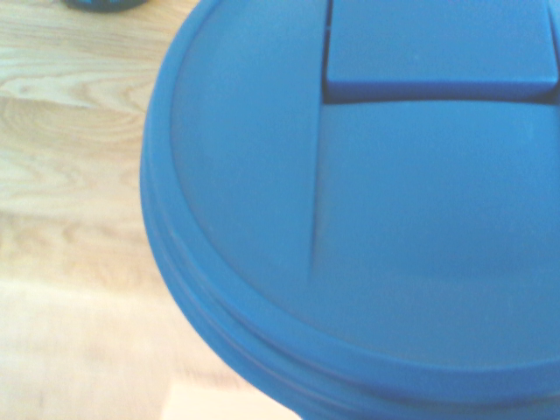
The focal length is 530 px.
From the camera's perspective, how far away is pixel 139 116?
15.23 inches

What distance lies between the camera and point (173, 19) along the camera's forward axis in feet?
1.404
